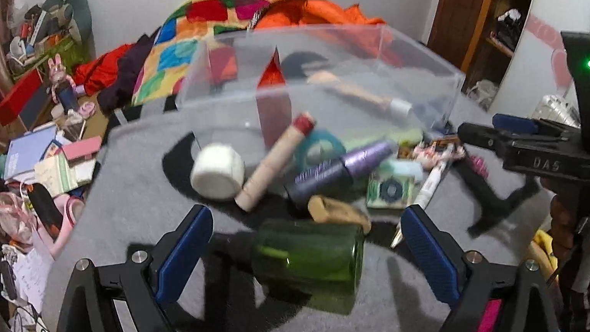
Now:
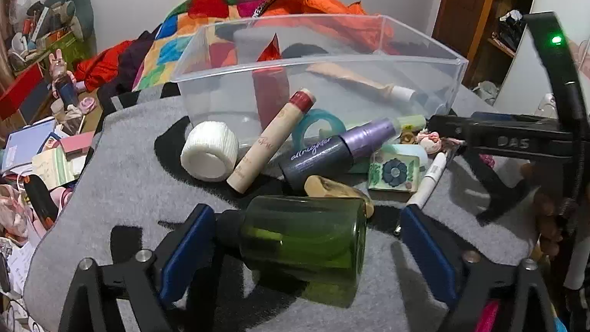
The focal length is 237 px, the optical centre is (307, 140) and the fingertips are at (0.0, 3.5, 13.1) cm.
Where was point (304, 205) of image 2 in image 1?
[307, 228]
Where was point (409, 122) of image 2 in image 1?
[406, 137]
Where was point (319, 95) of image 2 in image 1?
[319, 115]
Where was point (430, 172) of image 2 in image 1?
[425, 187]
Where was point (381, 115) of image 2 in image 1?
[379, 133]
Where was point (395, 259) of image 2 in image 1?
[390, 271]
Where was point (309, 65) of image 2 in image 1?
[309, 77]
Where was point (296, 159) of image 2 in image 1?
[300, 182]
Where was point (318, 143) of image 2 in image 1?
[320, 165]
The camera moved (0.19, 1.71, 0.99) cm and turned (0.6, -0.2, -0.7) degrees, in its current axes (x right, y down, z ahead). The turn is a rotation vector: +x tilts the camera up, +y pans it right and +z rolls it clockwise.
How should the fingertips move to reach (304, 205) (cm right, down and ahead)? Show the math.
In image 1: (307, 228)
Lens distortion: too large to triangulate
Depth by eye ≈ 10.0 cm
Right of the camera = (x - centre x) * depth / focal length = (304 - 307) * 10.0 / 237 = -0.1 cm
Down from the camera = (y - centre y) * depth / focal length = (205 - 140) * 10.0 / 237 = 2.7 cm
From the fingertips = (right, down, depth) - fingertips = (-0.1, 2.7, 10.0) - (0.0, 3.5, 13.1) = (-0.1, -0.8, -3.1) cm
If I closed now, would that point be between the fingertips? maybe
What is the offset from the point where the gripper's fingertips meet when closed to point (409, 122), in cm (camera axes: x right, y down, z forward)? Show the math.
In image 1: (406, 137)
Lens distortion: too large to triangulate
Depth by eye ≈ 20.5 cm
Right of the camera ≈ 9.4 cm
Down from the camera ≈ -1.7 cm
From the fingertips = (right, down, depth) - fingertips = (9.4, -1.7, 20.5) - (0.0, 3.5, 13.1) = (9.4, -5.2, 7.4) cm
If I closed now, would that point be between the fingertips? no
